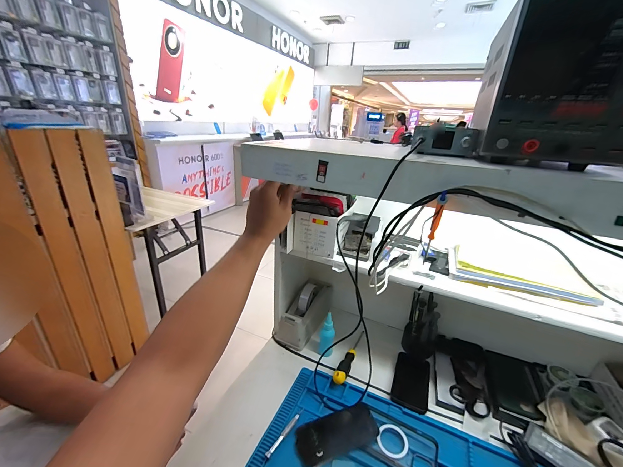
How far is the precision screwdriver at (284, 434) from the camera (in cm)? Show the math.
Edges: (299, 414), (265, 458)
True size parallel to the image plane ≈ 10.6 cm
Apparent size = √((299 - 265)² + (458 - 414)²) = 56 px
Focal length ≈ 270 px
Distance = focal length · true size / apparent size = 270 · 10.6 / 56 = 51.1 cm
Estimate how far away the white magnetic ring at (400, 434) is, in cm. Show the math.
Edges: (392, 423), (392, 459)
True size parallel to the image plane ≈ 6.5 cm
Apparent size = 459 - 423 = 36 px
Distance = focal length · true size / apparent size = 270 · 6.5 / 36 = 48.8 cm
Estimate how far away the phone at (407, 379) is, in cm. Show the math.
Edges: (410, 354), (410, 410)
True size parallel to the image plane ≈ 12.6 cm
Apparent size = 410 - 354 = 56 px
Distance = focal length · true size / apparent size = 270 · 12.6 / 56 = 60.8 cm
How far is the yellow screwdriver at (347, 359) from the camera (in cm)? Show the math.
Edges: (363, 331), (335, 384)
True size parallel to the image plane ≈ 14.8 cm
Apparent size = √((363 - 335)² + (384 - 331)²) = 60 px
Distance = focal length · true size / apparent size = 270 · 14.8 / 60 = 66.6 cm
